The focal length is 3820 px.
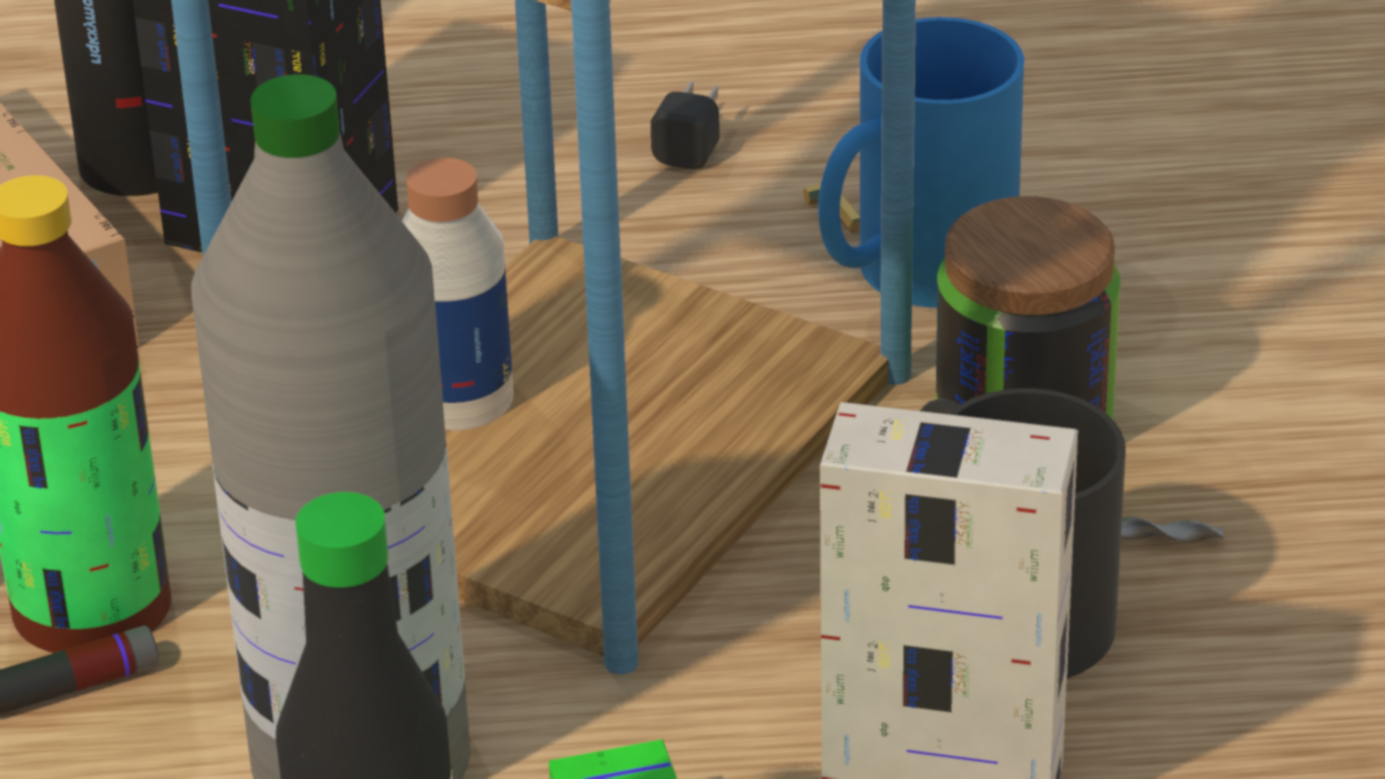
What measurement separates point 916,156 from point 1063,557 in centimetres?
34.5

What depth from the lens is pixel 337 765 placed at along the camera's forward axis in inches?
51.60

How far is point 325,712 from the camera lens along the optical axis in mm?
1306

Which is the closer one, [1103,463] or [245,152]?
[1103,463]

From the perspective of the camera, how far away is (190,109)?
152.2 cm

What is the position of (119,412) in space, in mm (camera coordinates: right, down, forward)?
(-229, 9, 1525)

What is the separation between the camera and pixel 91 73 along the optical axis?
71.65 inches

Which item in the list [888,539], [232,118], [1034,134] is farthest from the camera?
[1034,134]

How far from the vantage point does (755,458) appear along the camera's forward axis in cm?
165.7

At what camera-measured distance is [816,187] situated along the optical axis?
6.027ft

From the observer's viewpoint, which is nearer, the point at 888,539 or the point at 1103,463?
the point at 888,539

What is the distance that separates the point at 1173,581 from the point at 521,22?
15.41 inches

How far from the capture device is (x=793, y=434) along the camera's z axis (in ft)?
5.48

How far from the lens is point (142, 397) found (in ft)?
5.07

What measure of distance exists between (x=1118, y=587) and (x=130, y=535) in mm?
405

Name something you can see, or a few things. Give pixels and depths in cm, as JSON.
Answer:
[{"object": "jar", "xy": [1028, 302], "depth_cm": 161.2}, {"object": "bottle", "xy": [71, 437], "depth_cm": 151.7}]

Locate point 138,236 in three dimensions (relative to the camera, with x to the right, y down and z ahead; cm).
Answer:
(-26.5, -7.3, 183.1)

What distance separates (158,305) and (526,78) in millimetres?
206
